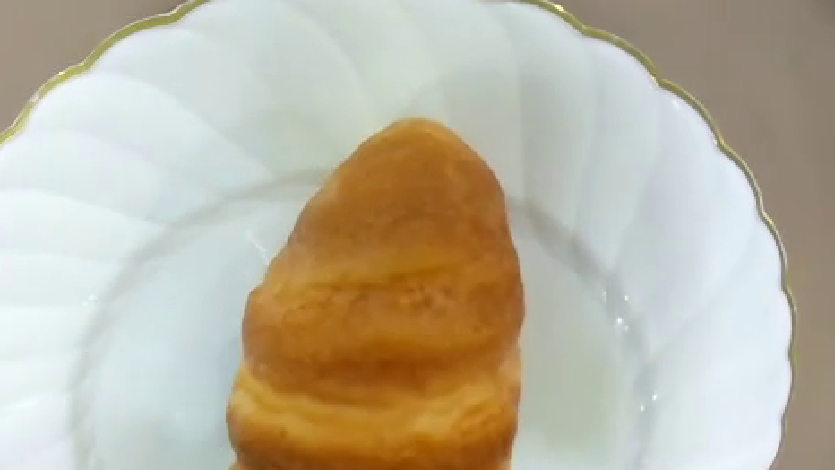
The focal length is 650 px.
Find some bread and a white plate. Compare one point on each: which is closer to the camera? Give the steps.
Bread: pixel (371, 413), depth ~ 9.0 cm
White plate: pixel (117, 225), depth ~ 13.1 cm
Depths: 9.0 < 13.1
Closer: bread
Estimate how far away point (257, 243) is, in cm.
13.4
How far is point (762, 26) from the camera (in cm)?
11.8
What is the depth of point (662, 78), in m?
0.124
